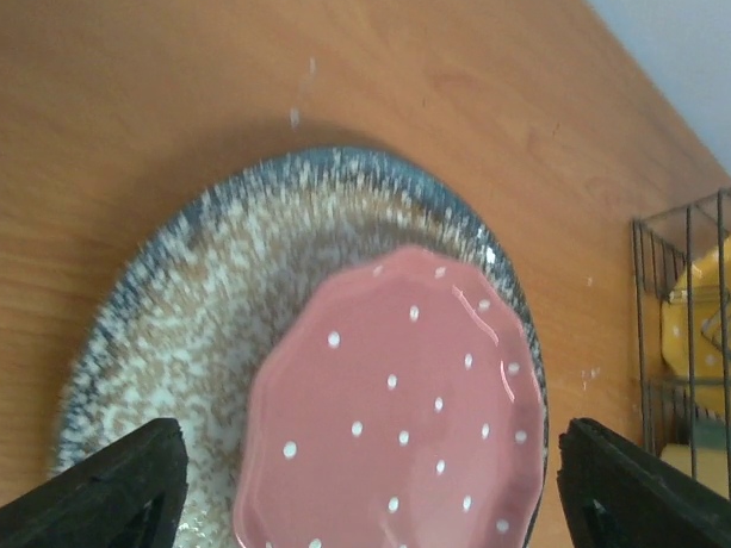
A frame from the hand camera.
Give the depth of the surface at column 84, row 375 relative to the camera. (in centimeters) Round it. 15cm, roughly.
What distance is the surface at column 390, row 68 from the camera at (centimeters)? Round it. Looks like 29cm.
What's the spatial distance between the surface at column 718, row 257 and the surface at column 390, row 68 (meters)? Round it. Roughly 0.41m in a straight line.
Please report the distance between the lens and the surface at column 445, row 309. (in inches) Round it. The camera is 10in from the surface at column 445, row 309.
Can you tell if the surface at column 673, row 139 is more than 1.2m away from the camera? No
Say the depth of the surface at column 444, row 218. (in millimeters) The surface at column 444, row 218 sits about 278mm away.
